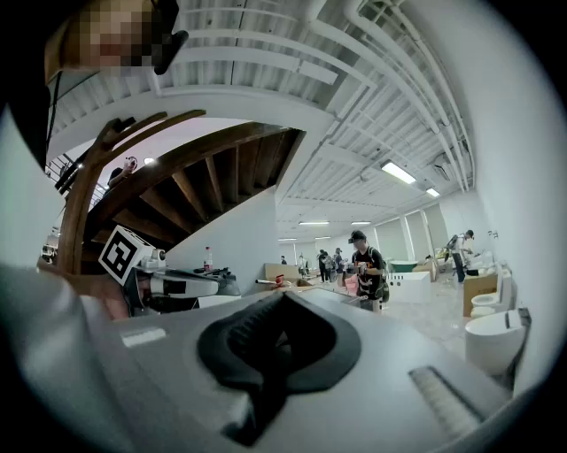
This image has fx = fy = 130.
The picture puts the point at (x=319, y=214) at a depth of 4.77 m.
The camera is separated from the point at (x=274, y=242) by 2.29 m.
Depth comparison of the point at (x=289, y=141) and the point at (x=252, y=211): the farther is the point at (x=252, y=211).
